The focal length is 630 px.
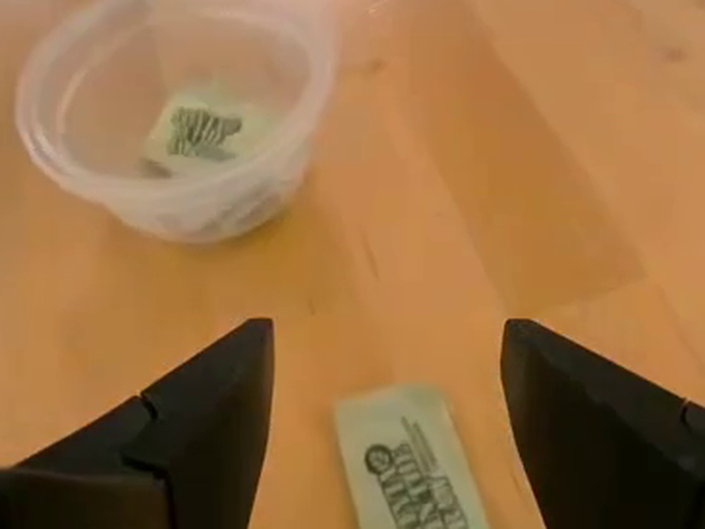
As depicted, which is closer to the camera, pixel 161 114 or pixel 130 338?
pixel 130 338

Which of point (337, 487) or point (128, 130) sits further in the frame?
point (128, 130)

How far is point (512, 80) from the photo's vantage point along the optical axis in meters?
0.264

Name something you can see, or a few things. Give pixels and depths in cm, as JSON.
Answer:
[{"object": "Stevia sachet", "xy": [408, 489], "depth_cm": 18.5}]

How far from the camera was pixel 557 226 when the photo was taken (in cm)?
22.8

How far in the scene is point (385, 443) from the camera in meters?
0.192

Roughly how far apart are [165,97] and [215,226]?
0.067 m

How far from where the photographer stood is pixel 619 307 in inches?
8.30

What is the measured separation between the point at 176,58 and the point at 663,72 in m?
0.199

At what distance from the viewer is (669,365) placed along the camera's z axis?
20.0cm

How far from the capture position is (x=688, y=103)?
0.829 ft

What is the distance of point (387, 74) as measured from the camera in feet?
0.888

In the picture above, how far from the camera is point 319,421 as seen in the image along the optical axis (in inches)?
7.75

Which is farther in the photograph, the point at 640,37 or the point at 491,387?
the point at 640,37

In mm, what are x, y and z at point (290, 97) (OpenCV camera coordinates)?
(-24, -65, 241)

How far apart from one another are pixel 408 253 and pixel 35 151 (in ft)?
0.422

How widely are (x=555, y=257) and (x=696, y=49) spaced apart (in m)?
0.124

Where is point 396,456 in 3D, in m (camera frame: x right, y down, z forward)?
(0.013, 0.057, 0.190)
